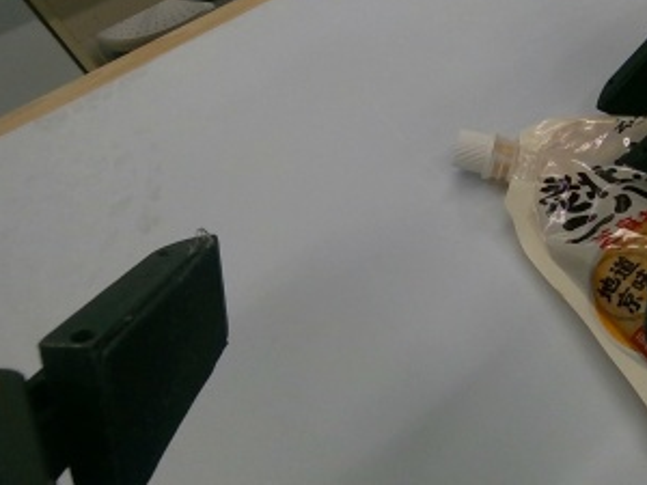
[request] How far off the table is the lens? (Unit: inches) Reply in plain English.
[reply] It's 6.4 in up.
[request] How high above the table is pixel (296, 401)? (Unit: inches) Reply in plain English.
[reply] It's 0.0 in up.
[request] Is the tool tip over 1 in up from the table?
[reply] Yep.
